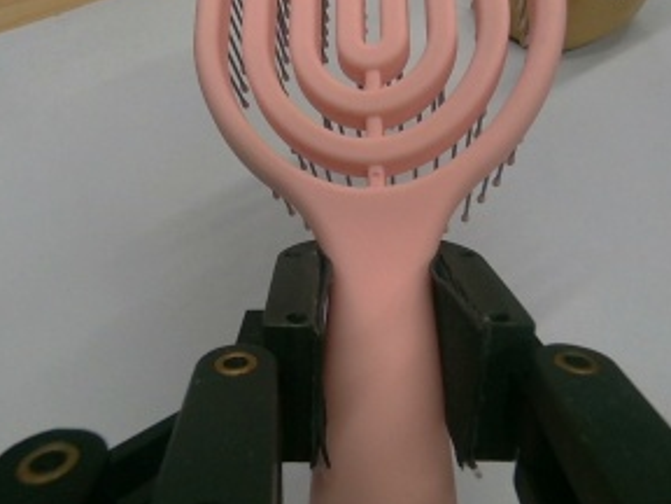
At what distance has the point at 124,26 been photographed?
0.873 ft

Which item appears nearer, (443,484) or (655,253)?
(443,484)

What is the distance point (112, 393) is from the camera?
0.159m

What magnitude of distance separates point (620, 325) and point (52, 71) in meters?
0.274

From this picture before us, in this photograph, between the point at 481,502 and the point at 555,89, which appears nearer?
the point at 481,502

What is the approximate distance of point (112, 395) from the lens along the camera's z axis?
15.9 cm

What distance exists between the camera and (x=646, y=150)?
0.712ft

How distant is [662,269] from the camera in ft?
0.607

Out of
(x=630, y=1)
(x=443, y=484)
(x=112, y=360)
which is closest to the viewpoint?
(x=443, y=484)

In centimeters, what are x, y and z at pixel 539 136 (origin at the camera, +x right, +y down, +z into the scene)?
(8.8, -5.0, 22.1)

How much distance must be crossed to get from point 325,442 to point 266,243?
12.0cm

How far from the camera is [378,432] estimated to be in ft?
0.258

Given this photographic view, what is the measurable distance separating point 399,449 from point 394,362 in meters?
0.013

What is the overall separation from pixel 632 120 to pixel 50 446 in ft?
0.819

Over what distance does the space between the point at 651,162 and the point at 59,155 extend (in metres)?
0.252

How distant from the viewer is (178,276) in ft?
0.600

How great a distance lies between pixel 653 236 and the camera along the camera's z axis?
19.3cm

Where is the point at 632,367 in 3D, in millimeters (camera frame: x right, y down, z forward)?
(96, 37, 165)

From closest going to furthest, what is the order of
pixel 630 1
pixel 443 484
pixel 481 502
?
pixel 443 484, pixel 481 502, pixel 630 1

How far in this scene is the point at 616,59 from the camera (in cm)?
25.0

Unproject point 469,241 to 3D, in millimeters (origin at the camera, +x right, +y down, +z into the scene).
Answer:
(50, -4, 192)

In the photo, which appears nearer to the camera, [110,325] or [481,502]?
[481,502]

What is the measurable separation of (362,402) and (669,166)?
19.7 centimetres
